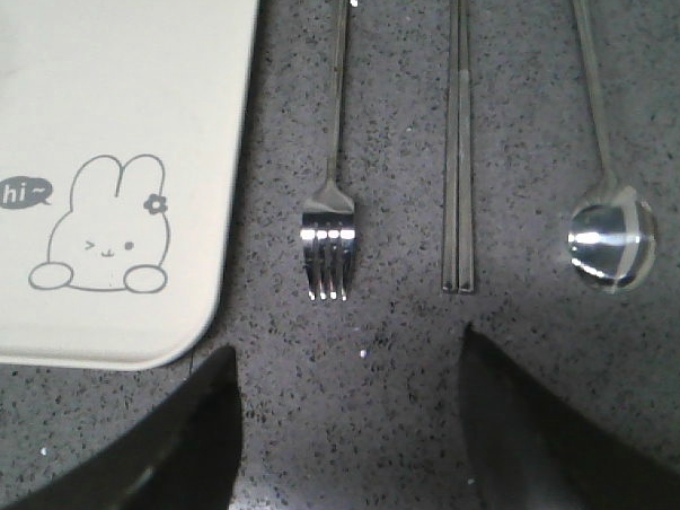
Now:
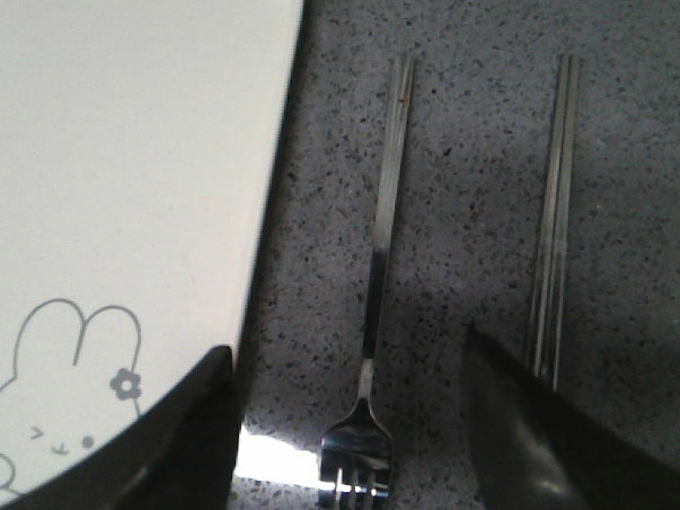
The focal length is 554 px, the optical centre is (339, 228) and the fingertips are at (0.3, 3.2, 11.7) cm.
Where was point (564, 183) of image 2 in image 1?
[462, 34]
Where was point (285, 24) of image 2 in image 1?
out of view
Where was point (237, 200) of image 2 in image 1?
[229, 77]
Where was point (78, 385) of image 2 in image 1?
[119, 209]
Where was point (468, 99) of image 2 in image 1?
out of view
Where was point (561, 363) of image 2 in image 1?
[474, 153]
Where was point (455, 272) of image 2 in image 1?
[391, 105]
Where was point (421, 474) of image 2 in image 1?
[379, 236]
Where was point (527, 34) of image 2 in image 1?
out of view
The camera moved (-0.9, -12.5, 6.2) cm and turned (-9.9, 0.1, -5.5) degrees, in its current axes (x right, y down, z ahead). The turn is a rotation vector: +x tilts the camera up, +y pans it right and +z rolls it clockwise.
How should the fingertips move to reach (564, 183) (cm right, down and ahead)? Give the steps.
Same point in image 1: (462, 34)
Lens distortion: small
Without the rotation = (462, 34) rotated by (9.9, -0.1, 5.5) degrees = (495, -67)
Parallax in y = -67 - 183 = -250 px
Pixels from centre = -67 - 228 = -295 px
Depth = (focal length · move down - pixels from centre · move ahead) / parallax = (554 · (-12.5) - (-295) · 6.2) / (-250) = (-6925 - (-1829)) / (-250) = -5096 / (-250) = 20.4 cm
Right of the camera = (x - centre x) · depth / focal length = (564 - 339) · 20.4 / 554 = 8.3 cm
Down from the camera = (y - centre y) · depth / focal length = (183 - 228) · 20.4 / 554 = -1.7 cm
From the fingertips = (right, down, depth) - fingertips = (8.3, -1.7, 20.4) - (0.3, 3.2, 11.7) = (8.0, -4.9, 8.7) cm
If I closed now, would that point be between the fingertips? no
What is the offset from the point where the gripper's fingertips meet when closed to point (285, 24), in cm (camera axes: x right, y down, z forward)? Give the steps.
Same point in image 1: out of view, so can't triangulate
Depth by eye ≈ 22.5 cm
Right of the camera = (x - centre x) · depth / focal length = (285 - 339) · 22.5 / 554 = -2.2 cm
Down from the camera = (y - centre y) · depth / focal length = (24 - 228) · 22.5 / 554 = -8.3 cm
From the fingertips = (right, down, depth) - fingertips = (-2.2, -8.3, 22.5) - (0.3, 3.2, 11.7) = (-2.5, -11.5, 10.8) cm
If I closed now, would that point be between the fingertips? no
